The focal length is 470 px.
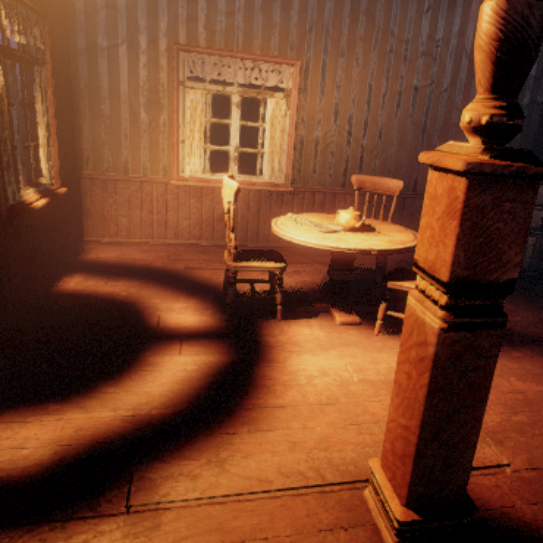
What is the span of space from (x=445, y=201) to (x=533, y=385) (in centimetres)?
246

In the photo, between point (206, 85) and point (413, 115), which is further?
point (413, 115)

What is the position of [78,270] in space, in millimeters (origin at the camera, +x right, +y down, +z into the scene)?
(-2015, -2, 5207)

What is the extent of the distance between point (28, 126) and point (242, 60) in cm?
268

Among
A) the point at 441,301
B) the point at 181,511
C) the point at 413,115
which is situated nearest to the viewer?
the point at 441,301

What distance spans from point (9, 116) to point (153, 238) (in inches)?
102

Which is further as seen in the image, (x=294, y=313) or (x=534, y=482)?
(x=294, y=313)

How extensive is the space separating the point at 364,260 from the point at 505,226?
481 cm

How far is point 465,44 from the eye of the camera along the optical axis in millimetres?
6279

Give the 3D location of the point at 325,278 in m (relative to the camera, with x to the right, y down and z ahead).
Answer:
(0.66, 0.08, 5.51)

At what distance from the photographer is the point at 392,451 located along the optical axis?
204 cm

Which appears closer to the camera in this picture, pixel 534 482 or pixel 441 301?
pixel 441 301

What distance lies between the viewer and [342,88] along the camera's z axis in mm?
6233

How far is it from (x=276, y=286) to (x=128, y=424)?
1.81 m

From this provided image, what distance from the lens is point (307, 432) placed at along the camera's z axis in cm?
273

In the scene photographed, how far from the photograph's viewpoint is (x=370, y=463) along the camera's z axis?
7.22ft

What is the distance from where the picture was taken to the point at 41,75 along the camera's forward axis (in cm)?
452

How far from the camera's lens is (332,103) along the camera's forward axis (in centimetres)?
627

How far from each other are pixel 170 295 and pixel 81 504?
2625 millimetres

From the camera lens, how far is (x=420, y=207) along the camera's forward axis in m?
6.88

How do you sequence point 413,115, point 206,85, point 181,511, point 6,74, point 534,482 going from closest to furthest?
point 181,511
point 534,482
point 6,74
point 206,85
point 413,115

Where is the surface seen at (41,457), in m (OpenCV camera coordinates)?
(-1.14, 0.93, 2.47)

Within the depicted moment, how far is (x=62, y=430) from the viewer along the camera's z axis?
8.76 feet
